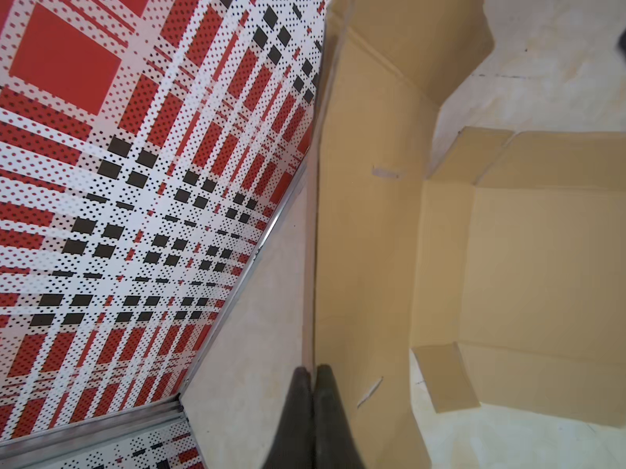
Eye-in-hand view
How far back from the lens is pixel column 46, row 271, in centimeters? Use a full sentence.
From the viewpoint of this photo, pixel column 46, row 271 is 34.3 centimeters away.
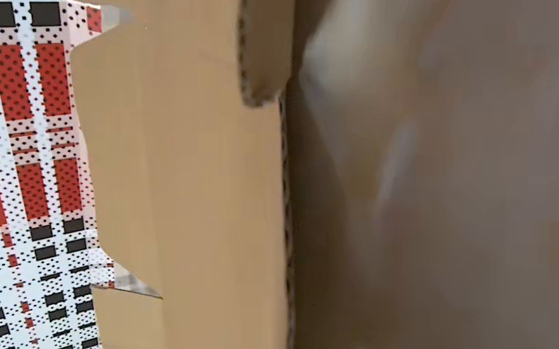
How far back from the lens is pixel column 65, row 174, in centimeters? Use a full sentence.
From the viewpoint of this photo, pixel column 65, row 174 is 48.0 centimeters away.
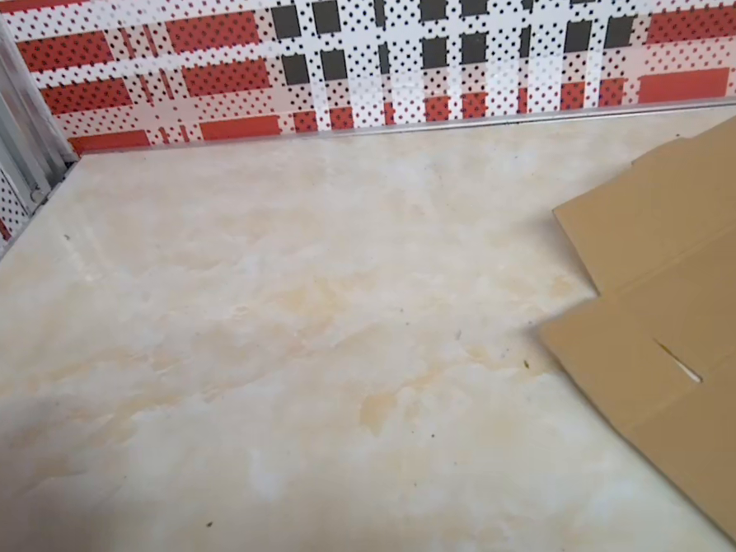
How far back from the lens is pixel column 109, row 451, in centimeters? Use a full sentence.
From the viewpoint of this photo, pixel column 109, row 451 is 24.4 centimeters away.
